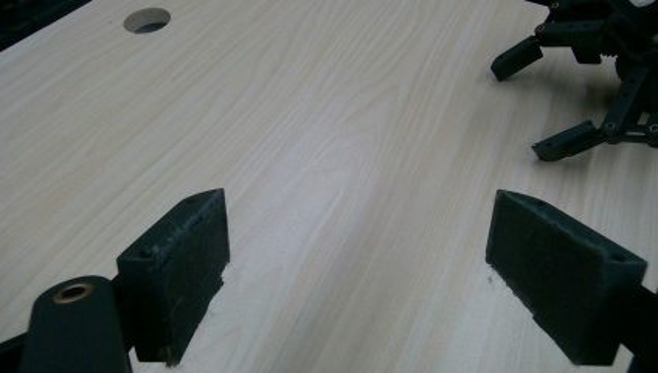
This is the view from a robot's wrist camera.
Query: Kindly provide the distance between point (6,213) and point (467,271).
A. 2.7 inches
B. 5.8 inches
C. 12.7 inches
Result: C. 12.7 inches
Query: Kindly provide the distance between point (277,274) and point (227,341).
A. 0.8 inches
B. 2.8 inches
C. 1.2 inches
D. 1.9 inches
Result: D. 1.9 inches
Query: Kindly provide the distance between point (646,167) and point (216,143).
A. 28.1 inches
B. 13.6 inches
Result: B. 13.6 inches
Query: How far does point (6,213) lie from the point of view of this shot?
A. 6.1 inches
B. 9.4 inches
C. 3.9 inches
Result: B. 9.4 inches
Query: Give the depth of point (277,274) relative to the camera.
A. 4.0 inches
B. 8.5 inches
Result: B. 8.5 inches
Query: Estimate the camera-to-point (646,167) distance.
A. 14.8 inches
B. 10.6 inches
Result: B. 10.6 inches
